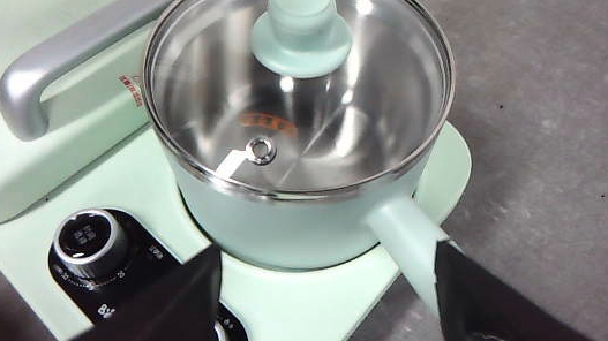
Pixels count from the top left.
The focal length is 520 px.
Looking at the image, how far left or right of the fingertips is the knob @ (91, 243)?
Lining my fingers up with the knob @ (91, 243) takes a sideways move of 12.6 centimetres left.
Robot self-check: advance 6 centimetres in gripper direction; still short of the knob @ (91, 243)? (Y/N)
Y
